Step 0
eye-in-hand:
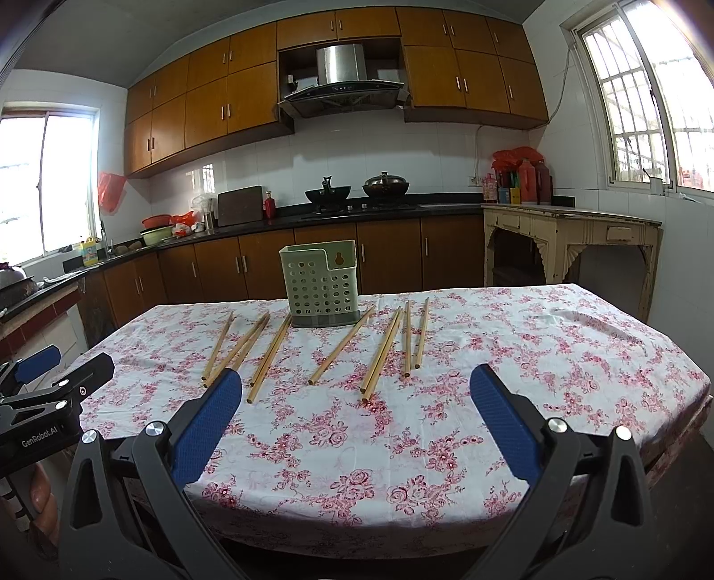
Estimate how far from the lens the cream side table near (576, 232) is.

around 0.75 m

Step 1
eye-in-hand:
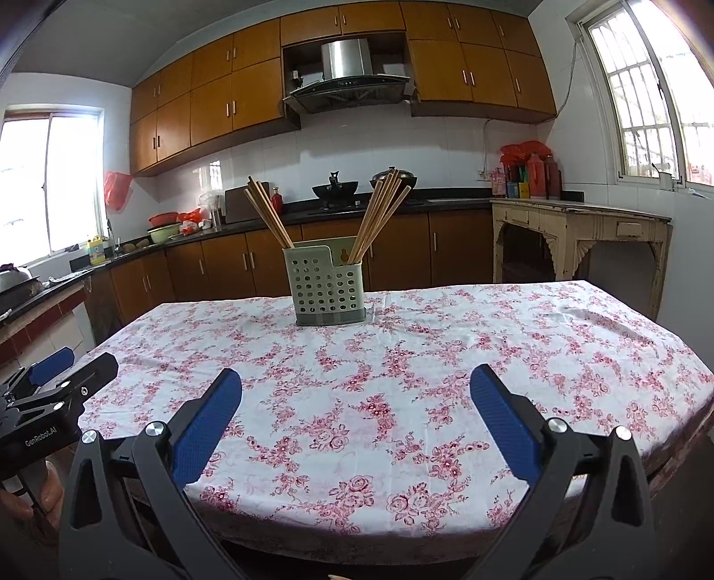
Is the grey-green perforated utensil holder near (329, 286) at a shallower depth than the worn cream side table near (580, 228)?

yes

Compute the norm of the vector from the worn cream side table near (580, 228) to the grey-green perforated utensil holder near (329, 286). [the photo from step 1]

around 0.89 m

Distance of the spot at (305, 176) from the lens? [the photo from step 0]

around 2.04 m

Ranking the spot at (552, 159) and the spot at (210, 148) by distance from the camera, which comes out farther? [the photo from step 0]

the spot at (210, 148)

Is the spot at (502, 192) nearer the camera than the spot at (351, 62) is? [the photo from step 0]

no

